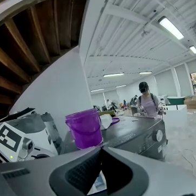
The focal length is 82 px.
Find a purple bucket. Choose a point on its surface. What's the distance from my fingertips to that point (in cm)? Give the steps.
Where the fingertips would meet: at (99, 145), depth ≈ 10.7 cm
Purple bucket: at (85, 127), depth ≈ 33.4 cm
Forward = object depth − fingertip depth = 33.4 − 10.7 = 22.7 cm
Right of the fingertips ≈ -7.3 cm
Down from the fingertips ≈ 3.3 cm
Straight-line distance = √(forward² + right² + down²) = √(22.7² + (-7.3)² + 3.3²) = 24.1 cm
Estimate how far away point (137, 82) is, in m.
4.79
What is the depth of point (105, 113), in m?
1.42
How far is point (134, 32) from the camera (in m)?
1.65
